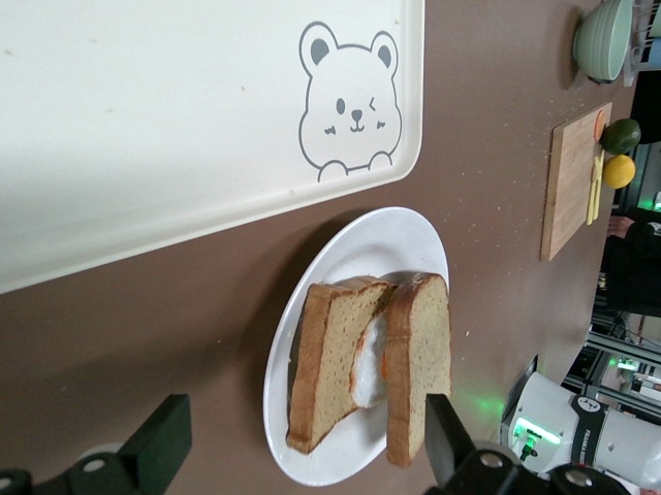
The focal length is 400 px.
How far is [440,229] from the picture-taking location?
421 mm

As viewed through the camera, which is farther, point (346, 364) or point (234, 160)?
point (346, 364)

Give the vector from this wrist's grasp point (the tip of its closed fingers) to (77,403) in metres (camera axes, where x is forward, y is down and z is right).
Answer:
(0.024, 0.010, -0.111)

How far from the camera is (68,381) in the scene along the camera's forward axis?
7.24 inches

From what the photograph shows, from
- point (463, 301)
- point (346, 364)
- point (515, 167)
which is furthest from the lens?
point (515, 167)

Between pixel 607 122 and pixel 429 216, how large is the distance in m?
0.695

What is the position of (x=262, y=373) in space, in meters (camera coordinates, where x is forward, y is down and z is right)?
(0.273, 0.083, -0.049)

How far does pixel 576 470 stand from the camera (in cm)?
9.7

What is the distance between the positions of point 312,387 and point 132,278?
0.125 meters

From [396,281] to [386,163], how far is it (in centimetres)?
10.4

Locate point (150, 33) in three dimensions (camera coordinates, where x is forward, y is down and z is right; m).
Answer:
(0.180, -0.100, -0.084)

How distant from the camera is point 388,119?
1.033 feet

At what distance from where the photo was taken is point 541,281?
75.7cm

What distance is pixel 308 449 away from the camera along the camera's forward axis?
0.858 feet

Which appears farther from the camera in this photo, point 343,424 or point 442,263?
point 442,263

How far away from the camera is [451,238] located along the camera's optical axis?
0.444 meters

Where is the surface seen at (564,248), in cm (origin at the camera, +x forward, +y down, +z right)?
(83.9, -0.8, 48.7)

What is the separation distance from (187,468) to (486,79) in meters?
0.454

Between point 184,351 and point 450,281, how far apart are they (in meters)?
0.324

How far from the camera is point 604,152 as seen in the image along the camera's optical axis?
86.5 cm

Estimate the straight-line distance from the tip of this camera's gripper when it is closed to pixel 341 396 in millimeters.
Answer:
129

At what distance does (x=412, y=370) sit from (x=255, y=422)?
4.73 inches

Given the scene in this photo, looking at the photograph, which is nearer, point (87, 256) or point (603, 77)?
point (87, 256)

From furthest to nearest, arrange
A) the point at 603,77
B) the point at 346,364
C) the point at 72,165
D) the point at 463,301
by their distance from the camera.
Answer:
1. the point at 603,77
2. the point at 463,301
3. the point at 346,364
4. the point at 72,165

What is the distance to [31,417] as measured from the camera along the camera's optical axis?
0.176 metres

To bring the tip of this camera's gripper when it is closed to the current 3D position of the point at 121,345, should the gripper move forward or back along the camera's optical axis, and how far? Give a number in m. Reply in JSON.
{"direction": "forward", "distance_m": 0.035}

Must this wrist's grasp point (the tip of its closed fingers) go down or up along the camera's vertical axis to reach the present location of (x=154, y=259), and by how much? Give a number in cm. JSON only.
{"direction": "up", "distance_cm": 5.8}
